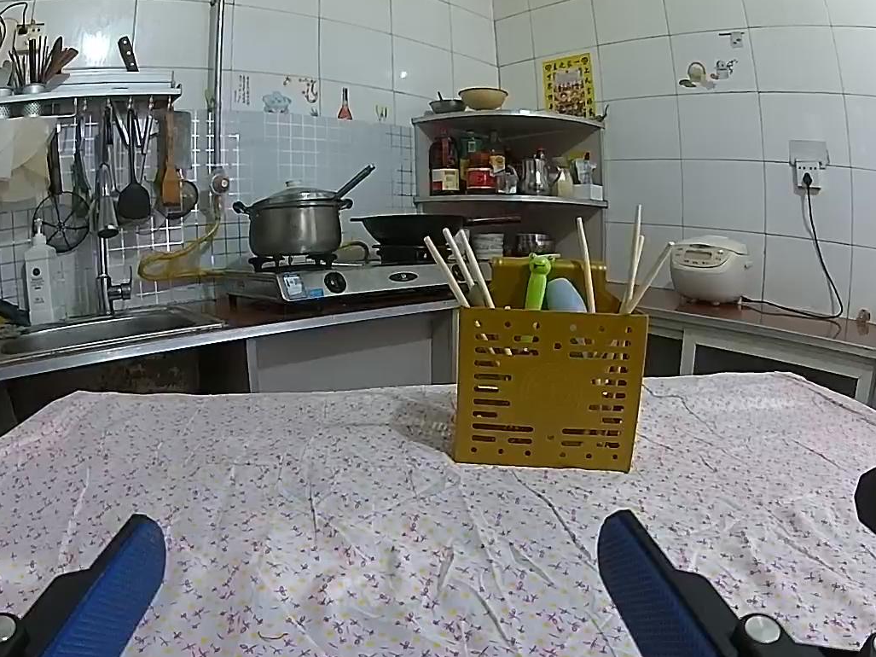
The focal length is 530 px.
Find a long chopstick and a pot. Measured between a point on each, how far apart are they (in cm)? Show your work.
Long chopstick: pixel (589, 287), depth ≈ 42.8 cm
Pot: pixel (300, 218), depth ≈ 125.6 cm
Difference in the image plane ≈ 48.3 cm
Depth difference = 125.6 − 42.8 = 82.8 cm
Distance = √(difference in the image plane² + depth difference²) = √(48.3² + 82.8²) = 95.9 cm
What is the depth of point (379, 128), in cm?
179.8
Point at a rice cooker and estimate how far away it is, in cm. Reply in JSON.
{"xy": [708, 268], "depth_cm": 125.8}
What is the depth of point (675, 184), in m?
1.588
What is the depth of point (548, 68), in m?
1.887
